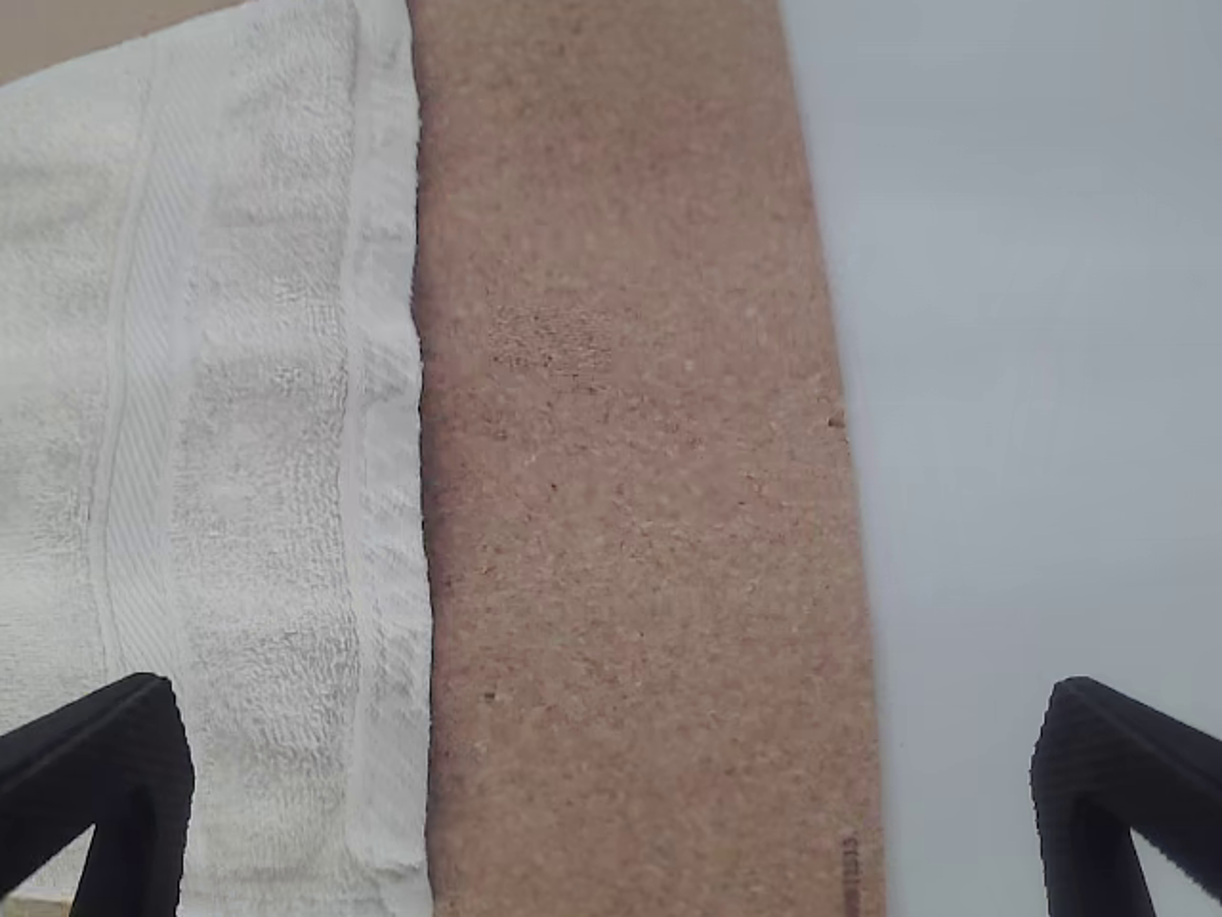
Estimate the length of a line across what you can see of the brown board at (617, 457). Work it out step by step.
Physical size ≈ 9.7 cm
Endpoints: (424, 463), (848, 452)
Apparent size = √((848 - 424)² + (463 - 452)²) = 424 px
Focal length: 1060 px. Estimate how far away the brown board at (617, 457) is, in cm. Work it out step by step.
Depth = focal length · physical size / apparent size = 1060 · 9.7 / 424 = 24.2 cm
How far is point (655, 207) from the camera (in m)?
0.255
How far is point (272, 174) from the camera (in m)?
0.266
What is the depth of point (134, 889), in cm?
8.3
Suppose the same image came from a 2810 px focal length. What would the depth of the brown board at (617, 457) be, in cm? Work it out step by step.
Depth = focal length · physical size / apparent size = 2810 · 9.7 / 424 = 64.3 cm
